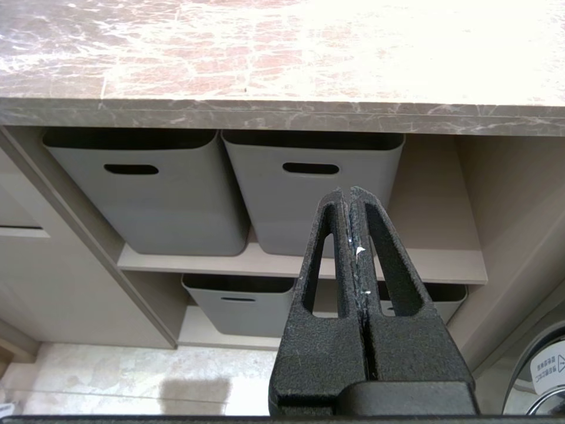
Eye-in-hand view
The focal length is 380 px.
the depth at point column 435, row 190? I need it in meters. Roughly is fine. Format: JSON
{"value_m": 0.83}
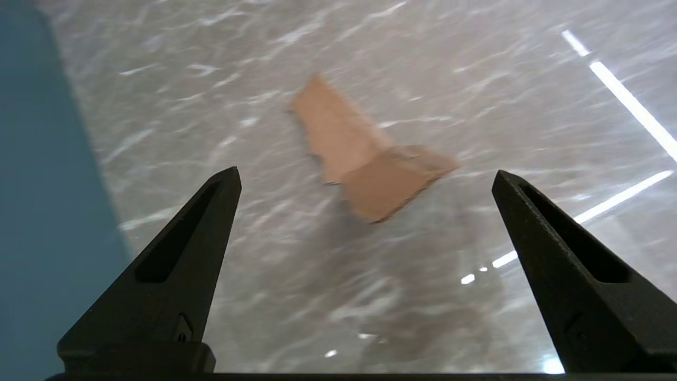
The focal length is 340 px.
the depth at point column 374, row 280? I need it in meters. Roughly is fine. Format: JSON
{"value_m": 0.20}
